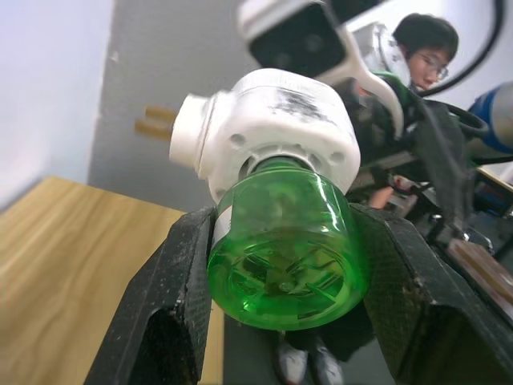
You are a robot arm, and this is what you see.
Query: Imagine a barrier running down the left edge of the frame. Which would be nearer to it sideways, the white cap at 187,138 or the green bottle at 289,268?
Result: the white cap
Query: Would the white cap at 187,138 have to move leftward in the image to sit directly above or below the green bottle at 289,268?
Result: no
Query: With y measured upward from the image's bottom edge, which of the white cap at 187,138 or the green bottle at 289,268 comes first when sorting by y descending?
Result: the white cap
